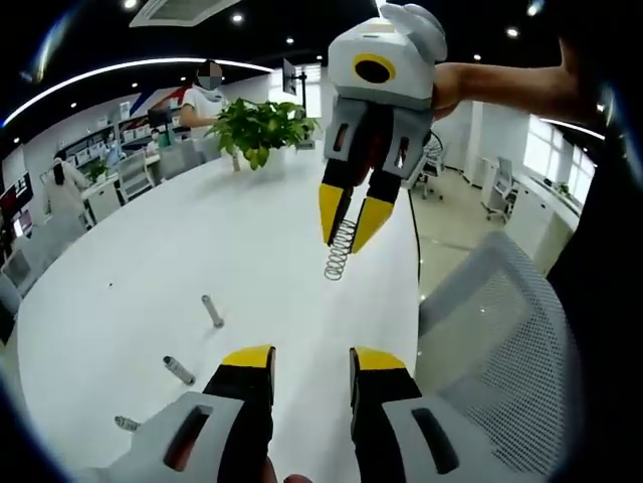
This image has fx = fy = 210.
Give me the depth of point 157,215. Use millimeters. 562 mm
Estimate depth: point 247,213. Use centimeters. 54 cm
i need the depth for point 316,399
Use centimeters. 19 cm
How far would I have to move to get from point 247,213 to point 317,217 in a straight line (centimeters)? 19 cm
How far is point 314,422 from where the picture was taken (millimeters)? 169 mm
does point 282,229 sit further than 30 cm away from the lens yep
